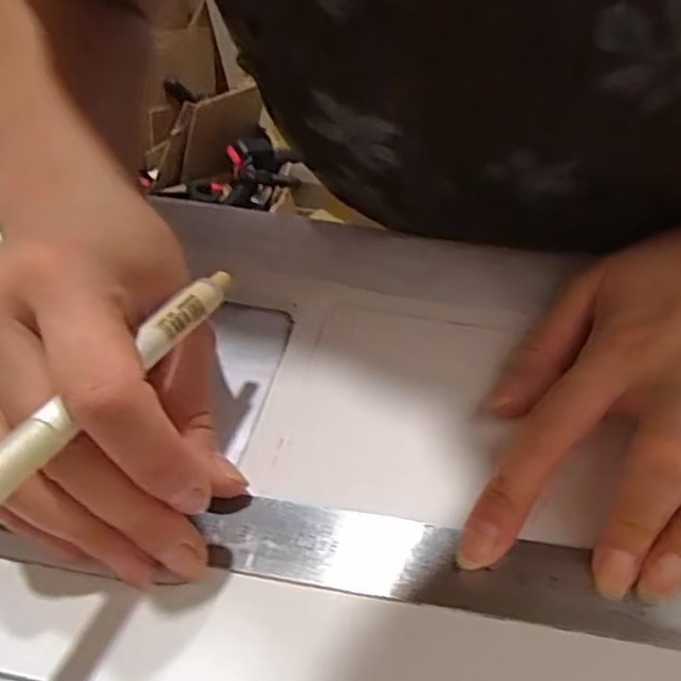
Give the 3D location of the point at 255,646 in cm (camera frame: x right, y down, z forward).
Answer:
(-2.4, 9.1, 18.6)

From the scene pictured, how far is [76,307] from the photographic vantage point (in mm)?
186

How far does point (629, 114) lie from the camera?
199 millimetres

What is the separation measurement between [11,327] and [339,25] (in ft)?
0.453

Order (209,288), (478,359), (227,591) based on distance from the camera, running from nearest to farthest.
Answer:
(227,591)
(209,288)
(478,359)

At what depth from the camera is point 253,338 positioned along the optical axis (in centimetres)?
27.2

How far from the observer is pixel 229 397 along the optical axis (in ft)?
0.836

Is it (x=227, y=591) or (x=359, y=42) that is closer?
(x=227, y=591)

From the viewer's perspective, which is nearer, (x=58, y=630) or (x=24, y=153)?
(x=58, y=630)

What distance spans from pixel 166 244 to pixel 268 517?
3.95 inches

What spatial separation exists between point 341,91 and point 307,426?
118 millimetres

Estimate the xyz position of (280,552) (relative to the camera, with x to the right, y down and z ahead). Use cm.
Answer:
(-1.8, 6.9, 20.6)

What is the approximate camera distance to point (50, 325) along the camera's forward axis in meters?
0.187

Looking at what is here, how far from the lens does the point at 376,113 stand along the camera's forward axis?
0.806 feet

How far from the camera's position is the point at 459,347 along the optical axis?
0.856 feet

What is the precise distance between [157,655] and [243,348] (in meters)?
0.120

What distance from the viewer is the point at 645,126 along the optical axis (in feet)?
0.652

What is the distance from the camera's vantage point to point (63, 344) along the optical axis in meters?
0.183

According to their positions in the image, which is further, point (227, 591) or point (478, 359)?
point (478, 359)

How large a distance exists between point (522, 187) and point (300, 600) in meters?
0.156

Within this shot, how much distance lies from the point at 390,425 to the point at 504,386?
4.4cm

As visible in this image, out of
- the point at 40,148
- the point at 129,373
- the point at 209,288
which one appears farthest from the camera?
the point at 40,148

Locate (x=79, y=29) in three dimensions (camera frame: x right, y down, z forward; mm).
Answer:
(-113, -136, 344)
